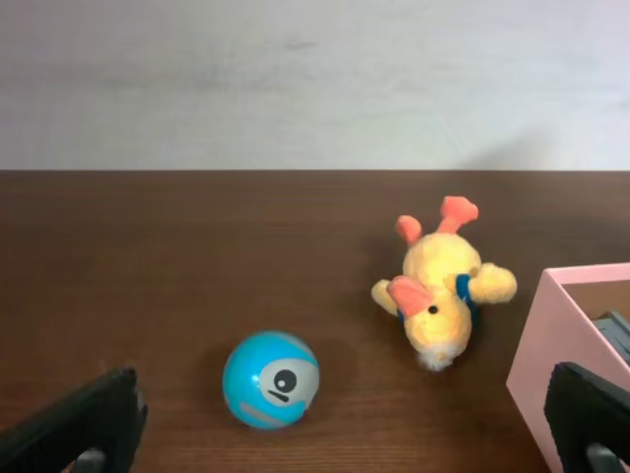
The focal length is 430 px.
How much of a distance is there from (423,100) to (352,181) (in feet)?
0.478

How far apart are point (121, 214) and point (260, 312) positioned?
25.1 cm

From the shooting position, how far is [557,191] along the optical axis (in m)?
0.556

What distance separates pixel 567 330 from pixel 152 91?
0.550 meters

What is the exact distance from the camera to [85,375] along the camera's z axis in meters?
0.316

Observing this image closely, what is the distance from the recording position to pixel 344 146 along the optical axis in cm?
60.3

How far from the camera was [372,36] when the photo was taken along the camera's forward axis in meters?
0.529

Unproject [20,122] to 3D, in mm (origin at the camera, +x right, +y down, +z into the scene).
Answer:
(-393, -152, 599)

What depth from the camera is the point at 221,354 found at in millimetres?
328

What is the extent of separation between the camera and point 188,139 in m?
0.603

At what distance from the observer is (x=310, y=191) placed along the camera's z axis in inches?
22.19

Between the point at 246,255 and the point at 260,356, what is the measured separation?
0.660 feet

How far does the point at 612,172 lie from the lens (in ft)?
1.991

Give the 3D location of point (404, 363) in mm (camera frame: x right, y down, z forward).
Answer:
(67, 95, 314)

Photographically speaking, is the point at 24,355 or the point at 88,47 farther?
the point at 88,47

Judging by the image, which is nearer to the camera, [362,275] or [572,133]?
[362,275]

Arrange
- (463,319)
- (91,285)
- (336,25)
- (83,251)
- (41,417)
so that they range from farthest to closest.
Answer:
(336,25)
(83,251)
(91,285)
(463,319)
(41,417)

